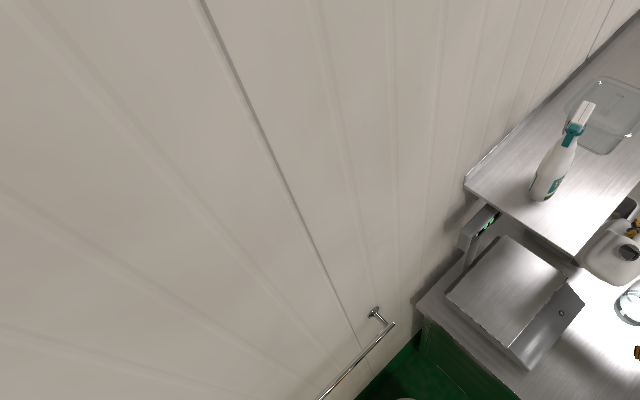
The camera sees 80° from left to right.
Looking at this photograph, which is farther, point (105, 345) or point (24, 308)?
point (105, 345)

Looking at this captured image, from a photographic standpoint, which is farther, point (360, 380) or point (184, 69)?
point (360, 380)

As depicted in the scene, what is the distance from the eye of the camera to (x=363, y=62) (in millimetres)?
454

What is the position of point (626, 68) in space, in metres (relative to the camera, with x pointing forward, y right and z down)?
(1.110, 0.893, -0.383)

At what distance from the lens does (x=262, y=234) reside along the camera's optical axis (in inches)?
20.59

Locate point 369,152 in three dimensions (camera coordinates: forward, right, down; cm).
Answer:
(58.7, 7.6, -7.3)

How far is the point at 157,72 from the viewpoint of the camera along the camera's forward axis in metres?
0.296

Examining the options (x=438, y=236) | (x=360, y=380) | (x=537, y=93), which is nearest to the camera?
(x=537, y=93)

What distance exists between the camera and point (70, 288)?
361mm

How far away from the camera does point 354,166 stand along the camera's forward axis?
0.582 meters

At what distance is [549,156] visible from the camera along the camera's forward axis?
84.7 cm

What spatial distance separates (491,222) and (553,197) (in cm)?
18.4

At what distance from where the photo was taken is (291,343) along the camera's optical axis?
85.1 cm

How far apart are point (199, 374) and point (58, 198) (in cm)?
44.9

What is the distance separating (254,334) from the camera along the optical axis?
0.694m

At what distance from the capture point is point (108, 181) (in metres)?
0.323

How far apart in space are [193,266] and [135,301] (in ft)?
0.237

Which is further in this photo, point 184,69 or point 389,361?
point 389,361

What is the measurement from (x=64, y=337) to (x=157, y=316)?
10.2 cm

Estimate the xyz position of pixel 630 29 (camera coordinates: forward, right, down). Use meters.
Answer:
(1.187, 0.967, -0.531)

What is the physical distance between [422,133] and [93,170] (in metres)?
0.524

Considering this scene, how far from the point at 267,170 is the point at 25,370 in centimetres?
31.9

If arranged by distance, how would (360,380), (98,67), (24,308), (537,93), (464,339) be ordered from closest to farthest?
(98,67) < (24,308) < (537,93) < (464,339) < (360,380)
